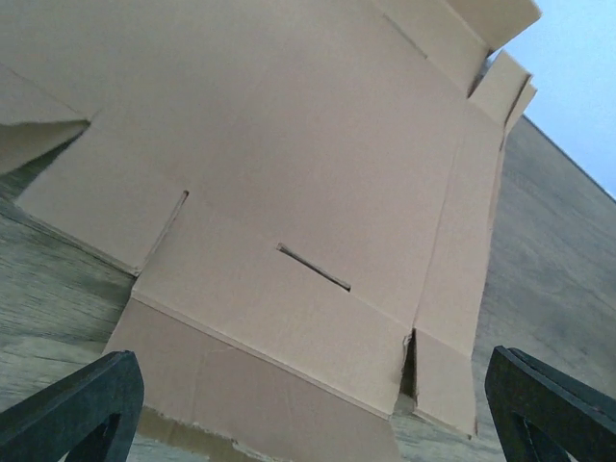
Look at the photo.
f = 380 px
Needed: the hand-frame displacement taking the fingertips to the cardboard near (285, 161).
Left 1.8 cm, then up 1.0 cm, then forward 17.8 cm

